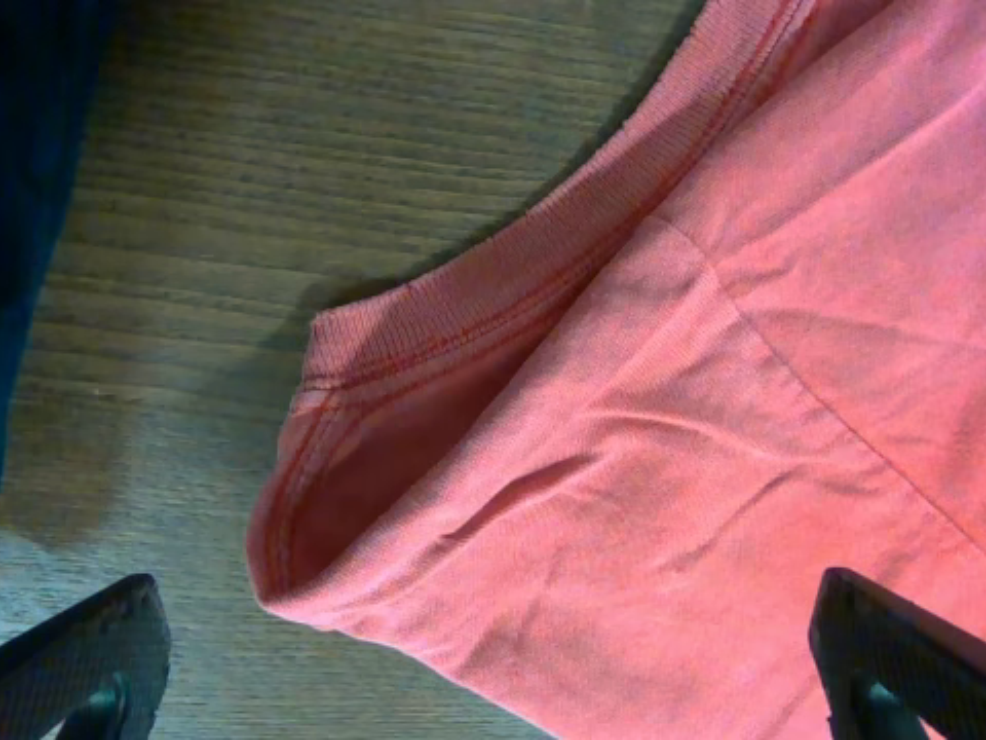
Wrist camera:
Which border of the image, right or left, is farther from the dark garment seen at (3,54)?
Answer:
Right.
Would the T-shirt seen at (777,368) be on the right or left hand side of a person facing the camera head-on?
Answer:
Left.
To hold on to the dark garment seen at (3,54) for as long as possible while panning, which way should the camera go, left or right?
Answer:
Left.
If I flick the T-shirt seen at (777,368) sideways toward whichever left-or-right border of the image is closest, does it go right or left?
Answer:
Right.
